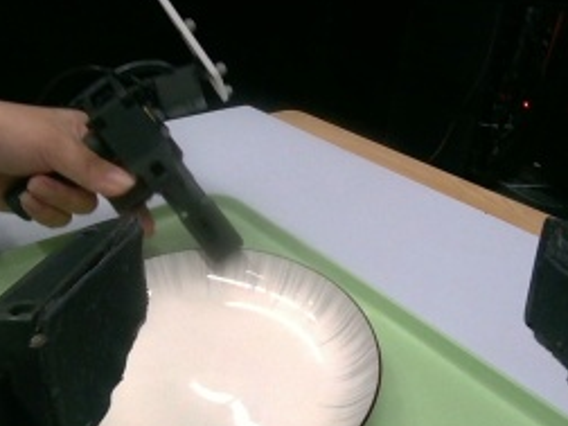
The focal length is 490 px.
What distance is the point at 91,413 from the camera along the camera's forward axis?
77 millimetres

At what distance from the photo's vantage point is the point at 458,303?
1.202ft

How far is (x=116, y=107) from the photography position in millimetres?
297

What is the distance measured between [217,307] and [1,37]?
0.500 m

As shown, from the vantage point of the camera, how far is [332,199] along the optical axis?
50.2 centimetres

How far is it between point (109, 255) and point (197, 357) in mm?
229

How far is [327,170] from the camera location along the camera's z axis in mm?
564

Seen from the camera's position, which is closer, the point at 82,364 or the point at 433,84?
the point at 82,364

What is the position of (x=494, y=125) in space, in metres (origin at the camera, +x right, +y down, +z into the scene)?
(0.822, -0.343, 1.906)

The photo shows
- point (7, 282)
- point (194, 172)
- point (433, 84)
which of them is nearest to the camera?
point (7, 282)

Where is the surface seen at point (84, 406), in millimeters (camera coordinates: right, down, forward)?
(-31, 30, 75)

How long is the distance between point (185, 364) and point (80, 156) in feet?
0.475

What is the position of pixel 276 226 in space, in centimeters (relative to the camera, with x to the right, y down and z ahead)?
(-0.7, 1.2, 41.9)

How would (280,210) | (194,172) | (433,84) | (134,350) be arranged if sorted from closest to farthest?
(134,350) → (280,210) → (194,172) → (433,84)

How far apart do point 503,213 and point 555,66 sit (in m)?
1.761

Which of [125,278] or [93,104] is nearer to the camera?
[125,278]

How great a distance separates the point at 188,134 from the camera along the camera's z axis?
634 mm

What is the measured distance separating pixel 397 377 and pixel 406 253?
0.478 feet

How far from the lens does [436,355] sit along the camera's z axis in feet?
1.028

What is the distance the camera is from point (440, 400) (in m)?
0.282

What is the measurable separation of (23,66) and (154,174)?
0.465 metres

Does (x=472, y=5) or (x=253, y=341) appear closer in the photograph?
(x=253, y=341)

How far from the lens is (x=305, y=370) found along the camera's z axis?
0.286 meters
